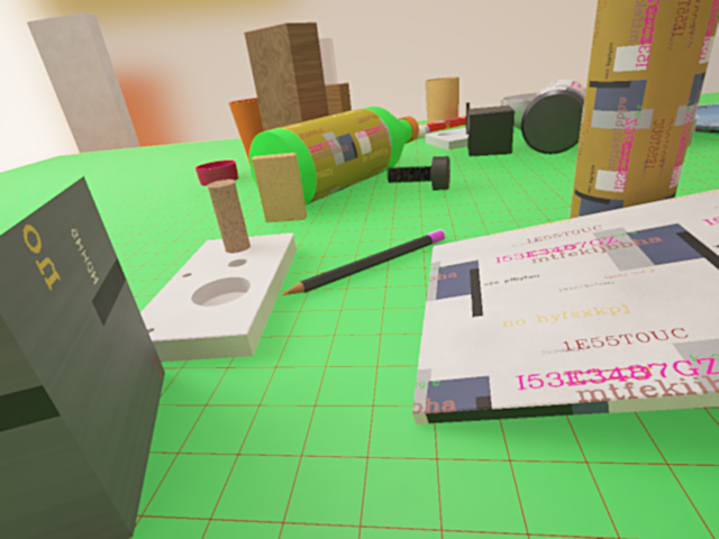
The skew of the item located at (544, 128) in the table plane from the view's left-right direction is 64 deg.
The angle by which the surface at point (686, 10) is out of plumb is 0 deg.
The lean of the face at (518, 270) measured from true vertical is 78 deg.
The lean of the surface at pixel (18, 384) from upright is 0 deg.
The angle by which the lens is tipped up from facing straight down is 63 deg.
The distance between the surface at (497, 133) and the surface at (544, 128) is 48 mm.
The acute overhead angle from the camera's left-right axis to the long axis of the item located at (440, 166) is 15 deg.
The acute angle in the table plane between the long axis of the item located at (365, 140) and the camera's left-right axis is 50 deg.
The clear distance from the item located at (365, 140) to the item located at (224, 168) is 116 mm.
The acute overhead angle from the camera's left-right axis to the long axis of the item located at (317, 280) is 32 deg.
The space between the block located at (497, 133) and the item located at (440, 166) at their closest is 111 mm.
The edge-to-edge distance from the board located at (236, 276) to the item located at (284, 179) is 59 mm.
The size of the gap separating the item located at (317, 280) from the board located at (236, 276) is 4 mm.
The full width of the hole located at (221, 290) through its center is 31 mm.
